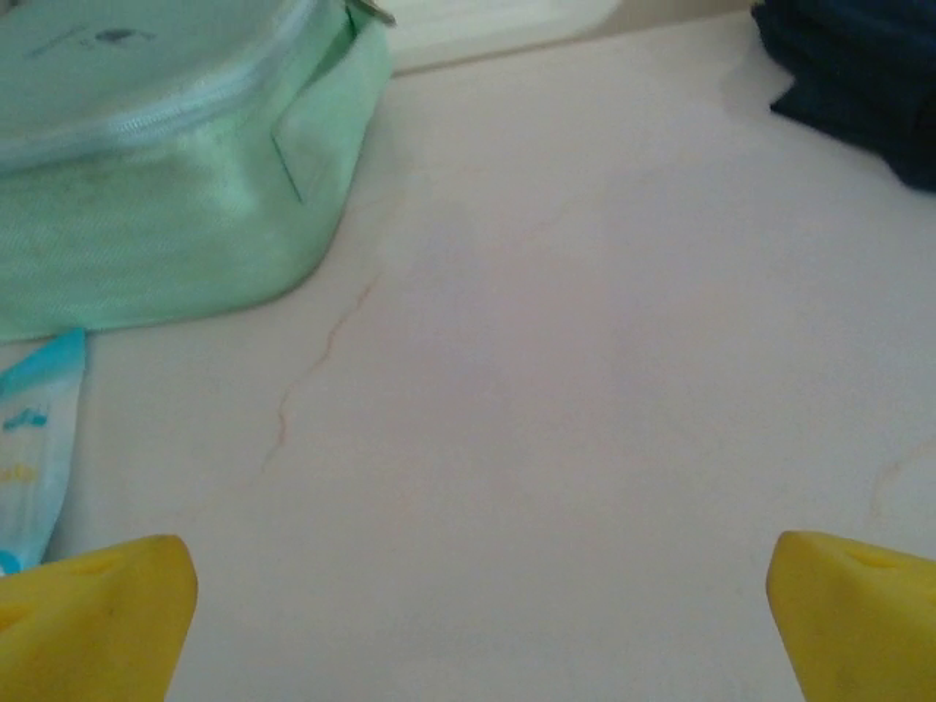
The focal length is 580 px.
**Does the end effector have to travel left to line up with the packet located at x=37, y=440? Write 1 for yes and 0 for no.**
1

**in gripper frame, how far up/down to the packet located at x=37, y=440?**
down 5.3 cm

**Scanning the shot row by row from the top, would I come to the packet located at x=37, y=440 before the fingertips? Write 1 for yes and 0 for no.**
1

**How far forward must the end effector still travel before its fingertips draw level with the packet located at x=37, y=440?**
10.9 cm

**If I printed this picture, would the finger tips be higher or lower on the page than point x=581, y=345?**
lower

